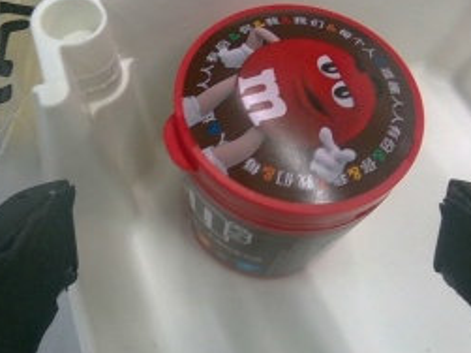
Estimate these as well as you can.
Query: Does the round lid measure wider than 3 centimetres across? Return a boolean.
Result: True
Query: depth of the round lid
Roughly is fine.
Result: 10 centimetres.
